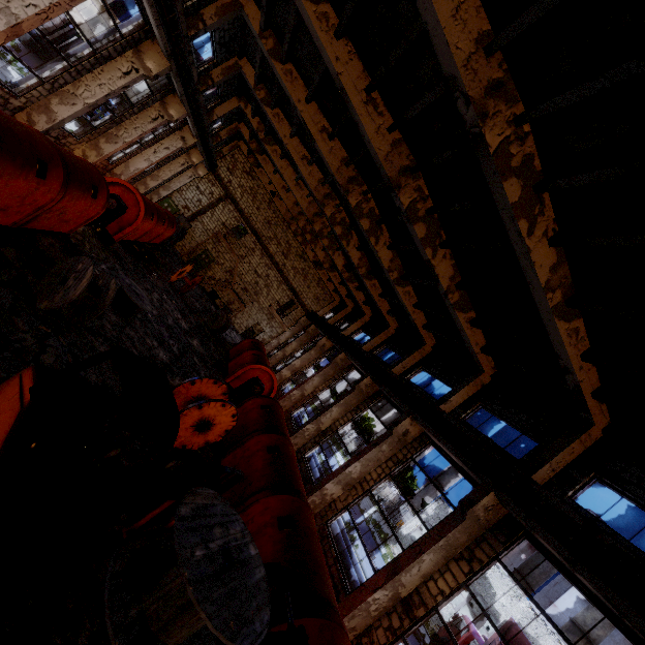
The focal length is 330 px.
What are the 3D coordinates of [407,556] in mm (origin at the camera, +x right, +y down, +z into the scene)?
(2335, 6415, 9072)

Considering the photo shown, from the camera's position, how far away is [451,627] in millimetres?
20945

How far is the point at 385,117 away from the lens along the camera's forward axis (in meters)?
10.7

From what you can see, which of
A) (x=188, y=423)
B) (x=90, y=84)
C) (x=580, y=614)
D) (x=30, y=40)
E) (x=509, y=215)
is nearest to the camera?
(x=509, y=215)

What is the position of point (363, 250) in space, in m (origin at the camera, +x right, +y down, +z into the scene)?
(2.41, -4.29, 19.64)

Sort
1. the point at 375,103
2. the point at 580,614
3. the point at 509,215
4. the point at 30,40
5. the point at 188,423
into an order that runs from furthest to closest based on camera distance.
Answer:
the point at 580,614, the point at 30,40, the point at 375,103, the point at 188,423, the point at 509,215

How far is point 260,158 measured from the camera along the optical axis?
26560 mm

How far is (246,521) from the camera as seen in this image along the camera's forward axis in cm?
793

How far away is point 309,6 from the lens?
961 cm

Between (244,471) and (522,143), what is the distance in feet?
35.9

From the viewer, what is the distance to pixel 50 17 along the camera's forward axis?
8523 millimetres

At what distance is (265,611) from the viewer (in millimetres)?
3505

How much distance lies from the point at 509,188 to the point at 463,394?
29.3ft

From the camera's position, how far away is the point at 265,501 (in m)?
8.26

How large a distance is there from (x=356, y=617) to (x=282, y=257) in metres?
28.7

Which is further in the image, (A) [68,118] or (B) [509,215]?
(A) [68,118]

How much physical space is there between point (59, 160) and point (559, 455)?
51.4 ft

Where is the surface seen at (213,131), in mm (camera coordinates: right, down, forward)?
(-8195, -14334, 24843)

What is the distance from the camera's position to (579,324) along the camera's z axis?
8626mm

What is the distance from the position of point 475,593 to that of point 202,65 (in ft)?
138

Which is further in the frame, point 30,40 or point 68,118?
point 30,40

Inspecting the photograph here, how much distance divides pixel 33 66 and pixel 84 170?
28.5 meters
